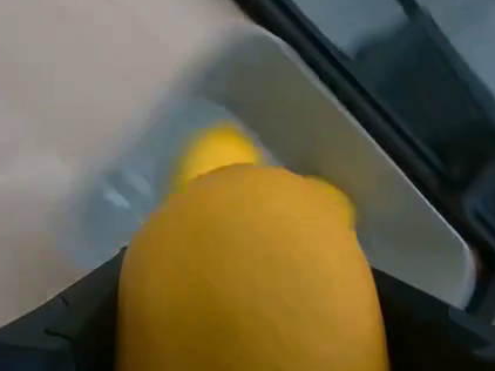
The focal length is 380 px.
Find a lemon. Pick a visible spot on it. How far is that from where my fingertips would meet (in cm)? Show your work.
Where the fingertips would meet: pixel (246, 265), depth ~ 10.9 cm
Lemon: pixel (250, 285), depth ~ 6.4 cm
Ahead = object depth - fingertip depth = 6.4 - 10.9 = -4.5 cm
Right of the fingertips ~ -0.4 cm
Down from the fingertips ~ -0.4 cm
Distance = sqrt(ahead**2 + right**2 + down**2) = sqrt((-4.5)**2 + (-0.4)**2 + (-0.4)**2) = 4.5 cm
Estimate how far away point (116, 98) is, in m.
0.230
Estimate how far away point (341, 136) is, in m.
0.197
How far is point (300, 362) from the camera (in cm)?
6.1
